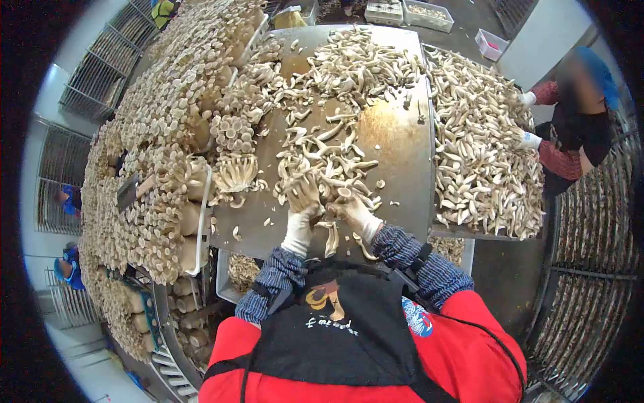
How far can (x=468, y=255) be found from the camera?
1.165 metres

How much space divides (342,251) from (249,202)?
38.6 centimetres

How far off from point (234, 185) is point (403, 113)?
67.4cm

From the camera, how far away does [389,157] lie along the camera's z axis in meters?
0.688

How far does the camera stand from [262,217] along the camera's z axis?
717mm

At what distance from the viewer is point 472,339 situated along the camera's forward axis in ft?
0.582

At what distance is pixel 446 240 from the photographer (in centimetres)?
122.3

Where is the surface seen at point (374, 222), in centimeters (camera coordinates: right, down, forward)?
(8.7, 4.5, 43.6)

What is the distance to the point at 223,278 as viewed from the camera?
1.379 m

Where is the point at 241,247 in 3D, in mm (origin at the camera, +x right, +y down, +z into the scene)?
(-349, 176, 710)

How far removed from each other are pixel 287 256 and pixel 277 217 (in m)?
0.292

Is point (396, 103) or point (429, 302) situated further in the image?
point (396, 103)

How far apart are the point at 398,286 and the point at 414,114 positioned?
639 mm

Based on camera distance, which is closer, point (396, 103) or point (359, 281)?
point (359, 281)

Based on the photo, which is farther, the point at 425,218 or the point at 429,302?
the point at 425,218

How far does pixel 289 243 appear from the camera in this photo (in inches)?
18.17

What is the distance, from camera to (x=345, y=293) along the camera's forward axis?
1.208 feet

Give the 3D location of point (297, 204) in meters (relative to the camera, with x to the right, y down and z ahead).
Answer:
(-0.085, 0.008, 0.473)

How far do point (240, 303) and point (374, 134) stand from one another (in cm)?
67.3

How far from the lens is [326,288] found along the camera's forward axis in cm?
40.3

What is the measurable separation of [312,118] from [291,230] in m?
0.464
